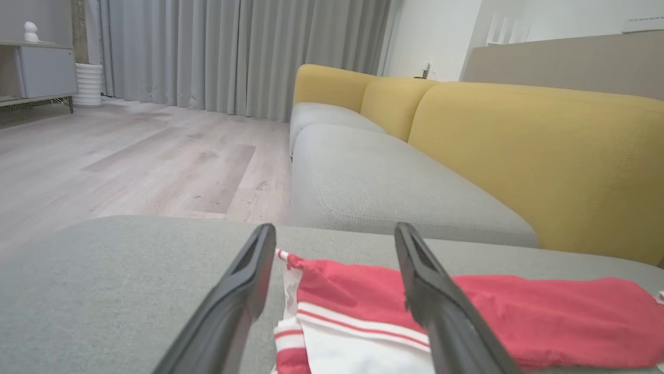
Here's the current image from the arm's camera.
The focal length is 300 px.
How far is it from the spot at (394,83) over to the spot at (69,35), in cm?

The 3D distance between the spot at (394,83) and the spot at (69,35) comes to 265.1 centimetres.

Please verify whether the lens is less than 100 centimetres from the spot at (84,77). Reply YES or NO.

NO

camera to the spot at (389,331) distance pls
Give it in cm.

Looking through the camera, the spot at (389,331) is about 22.5 centimetres away.

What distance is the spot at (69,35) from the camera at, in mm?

Measured from the camera, the spot at (69,35) is 2447 millimetres away.

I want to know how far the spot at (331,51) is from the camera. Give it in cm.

The depth of the spot at (331,51) is 343.5 centimetres.

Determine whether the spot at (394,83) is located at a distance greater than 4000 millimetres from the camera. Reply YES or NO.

NO

